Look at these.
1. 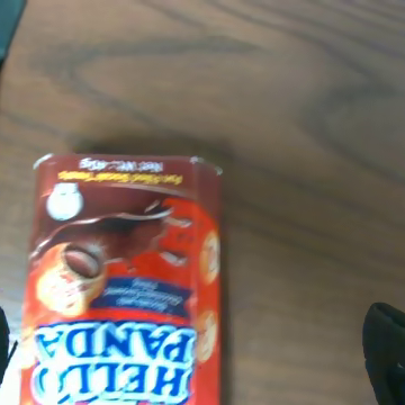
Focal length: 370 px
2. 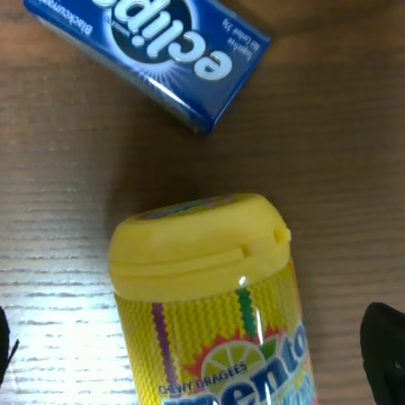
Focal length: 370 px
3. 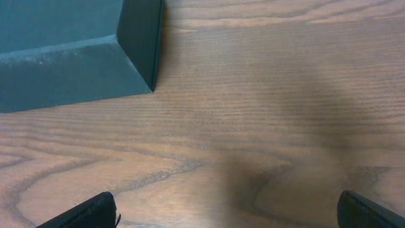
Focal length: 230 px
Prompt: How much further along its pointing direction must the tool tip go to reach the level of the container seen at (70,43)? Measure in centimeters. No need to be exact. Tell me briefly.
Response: Approx. 14 cm.

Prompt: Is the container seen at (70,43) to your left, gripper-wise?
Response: yes

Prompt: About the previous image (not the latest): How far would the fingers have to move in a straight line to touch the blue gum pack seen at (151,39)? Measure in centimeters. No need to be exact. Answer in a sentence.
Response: I estimate 9 cm.

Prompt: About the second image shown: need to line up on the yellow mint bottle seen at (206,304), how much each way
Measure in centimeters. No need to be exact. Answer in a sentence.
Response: The move is 1 cm to the right and 1 cm up.

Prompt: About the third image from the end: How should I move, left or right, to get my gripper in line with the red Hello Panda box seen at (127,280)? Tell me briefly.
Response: Easy: left.

